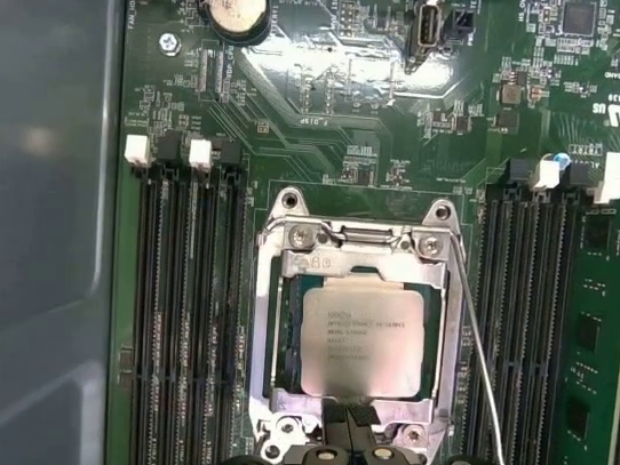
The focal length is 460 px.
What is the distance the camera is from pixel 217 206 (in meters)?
0.165

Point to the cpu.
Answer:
(363, 337)

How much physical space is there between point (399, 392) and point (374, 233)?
58 mm

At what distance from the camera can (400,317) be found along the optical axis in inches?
6.32

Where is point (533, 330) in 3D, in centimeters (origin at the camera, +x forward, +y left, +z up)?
(16.6, -8.4, -3.7)

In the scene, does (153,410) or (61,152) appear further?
(153,410)

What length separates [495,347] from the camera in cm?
16.7

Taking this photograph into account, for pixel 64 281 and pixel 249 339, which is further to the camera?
pixel 249 339

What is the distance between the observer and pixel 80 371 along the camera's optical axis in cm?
15.5

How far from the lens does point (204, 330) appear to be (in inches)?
6.56

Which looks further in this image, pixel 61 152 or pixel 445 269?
pixel 445 269

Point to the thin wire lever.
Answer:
(483, 363)

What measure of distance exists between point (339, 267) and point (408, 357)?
0.041 metres

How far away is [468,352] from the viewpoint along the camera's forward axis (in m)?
0.167

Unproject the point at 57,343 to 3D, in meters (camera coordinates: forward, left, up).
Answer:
(0.140, 0.078, -0.034)

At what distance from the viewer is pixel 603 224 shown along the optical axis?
14.9 centimetres

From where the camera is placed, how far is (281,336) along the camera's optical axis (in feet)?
0.536

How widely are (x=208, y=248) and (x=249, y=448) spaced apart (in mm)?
77
